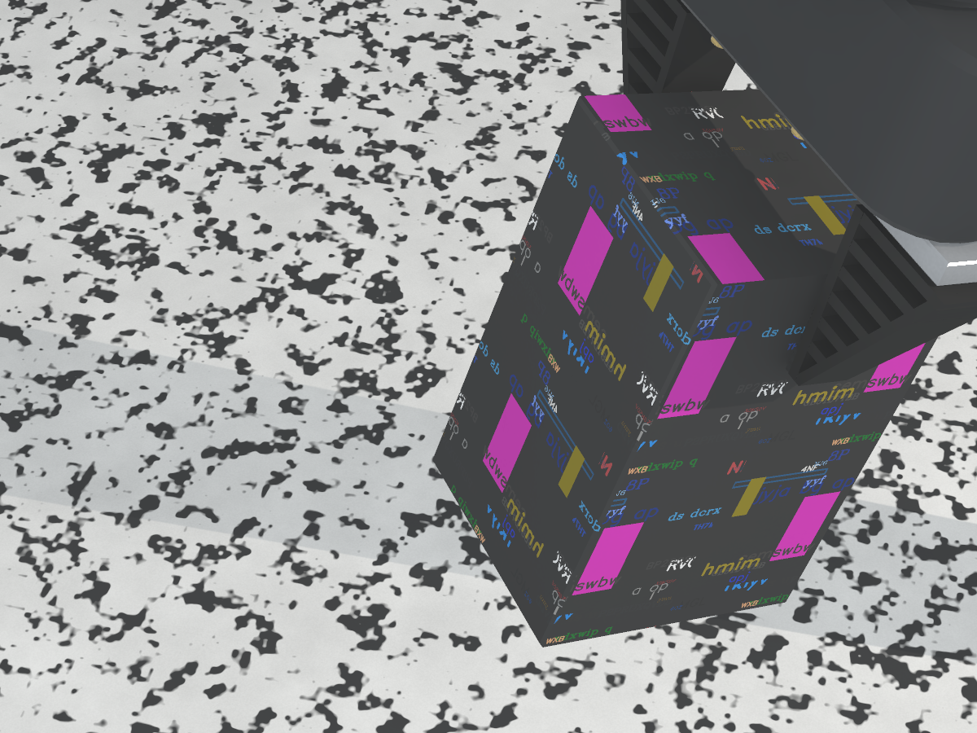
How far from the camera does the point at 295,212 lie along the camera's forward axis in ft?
3.705

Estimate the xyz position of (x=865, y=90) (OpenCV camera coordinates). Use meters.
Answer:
(0.076, -0.055, 0.457)

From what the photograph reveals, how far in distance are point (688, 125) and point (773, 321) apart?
0.175 ft

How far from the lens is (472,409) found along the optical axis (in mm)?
566

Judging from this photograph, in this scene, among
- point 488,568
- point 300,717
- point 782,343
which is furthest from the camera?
point 488,568

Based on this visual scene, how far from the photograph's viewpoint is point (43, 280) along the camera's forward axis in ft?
3.574

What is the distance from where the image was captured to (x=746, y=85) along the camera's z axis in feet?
3.981

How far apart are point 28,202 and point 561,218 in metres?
0.659

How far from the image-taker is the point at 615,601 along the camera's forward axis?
21.62 inches

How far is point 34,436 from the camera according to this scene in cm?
101.2

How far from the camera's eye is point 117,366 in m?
1.045

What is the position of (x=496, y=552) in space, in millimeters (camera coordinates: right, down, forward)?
(2, 46, 562)

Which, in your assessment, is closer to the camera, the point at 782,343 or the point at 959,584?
the point at 782,343

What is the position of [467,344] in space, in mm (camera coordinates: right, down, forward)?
(-10, -10, 1060)

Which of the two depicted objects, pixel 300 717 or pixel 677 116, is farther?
pixel 300 717

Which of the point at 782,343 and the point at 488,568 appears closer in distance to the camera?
the point at 782,343

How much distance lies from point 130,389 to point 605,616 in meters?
0.521

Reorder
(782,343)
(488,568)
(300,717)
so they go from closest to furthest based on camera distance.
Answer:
(782,343), (300,717), (488,568)

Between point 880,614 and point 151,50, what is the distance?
0.526m

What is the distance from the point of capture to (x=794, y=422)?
52.7cm

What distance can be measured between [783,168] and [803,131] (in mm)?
42

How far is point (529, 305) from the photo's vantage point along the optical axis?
538 millimetres

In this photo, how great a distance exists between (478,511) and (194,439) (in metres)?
0.462
